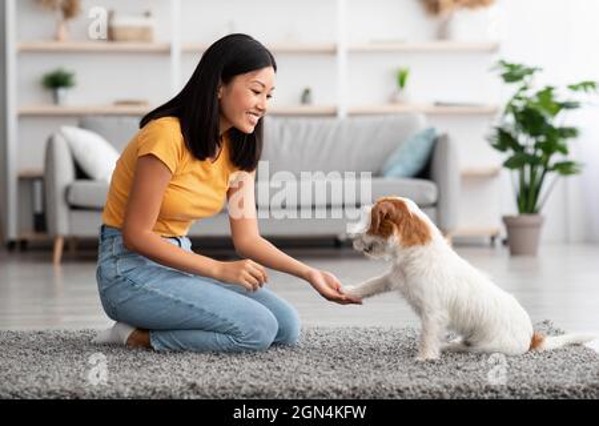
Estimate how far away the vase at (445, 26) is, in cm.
1224.8
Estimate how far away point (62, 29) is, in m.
11.947
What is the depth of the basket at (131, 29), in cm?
1184.6
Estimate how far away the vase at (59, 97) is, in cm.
1192.9
